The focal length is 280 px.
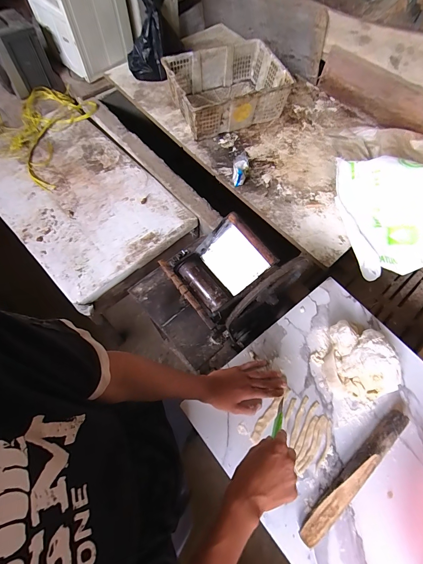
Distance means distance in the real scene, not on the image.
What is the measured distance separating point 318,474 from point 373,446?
12.2 cm

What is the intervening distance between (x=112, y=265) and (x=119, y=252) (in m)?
0.055

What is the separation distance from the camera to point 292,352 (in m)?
0.647

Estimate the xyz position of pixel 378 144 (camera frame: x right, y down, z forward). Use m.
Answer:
(0.693, -0.568, 1.164)

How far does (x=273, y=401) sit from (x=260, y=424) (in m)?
0.053

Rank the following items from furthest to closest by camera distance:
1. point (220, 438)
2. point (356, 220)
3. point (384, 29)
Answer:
point (384, 29) > point (356, 220) > point (220, 438)

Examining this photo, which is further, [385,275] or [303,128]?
[303,128]

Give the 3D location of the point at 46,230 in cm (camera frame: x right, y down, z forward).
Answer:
(-58.8, -18.1, 103.7)

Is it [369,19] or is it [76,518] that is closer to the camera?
[76,518]

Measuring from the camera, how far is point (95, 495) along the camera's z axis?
0.318 meters

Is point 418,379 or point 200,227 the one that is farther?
point 200,227

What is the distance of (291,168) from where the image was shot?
1177 mm

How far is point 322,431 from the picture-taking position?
0.576 meters

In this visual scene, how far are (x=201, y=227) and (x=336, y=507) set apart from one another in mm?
903

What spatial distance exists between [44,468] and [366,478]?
1.801ft

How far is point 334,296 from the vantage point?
71.0cm

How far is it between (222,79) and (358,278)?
1106 millimetres

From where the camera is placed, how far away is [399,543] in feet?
1.635

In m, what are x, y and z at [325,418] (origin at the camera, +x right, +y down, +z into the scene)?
(0.245, 0.291, 0.588)

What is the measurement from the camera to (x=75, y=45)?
1213mm

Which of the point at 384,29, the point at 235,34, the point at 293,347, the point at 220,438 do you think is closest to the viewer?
the point at 220,438

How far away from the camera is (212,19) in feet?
5.254

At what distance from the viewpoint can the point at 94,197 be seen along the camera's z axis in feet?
3.626
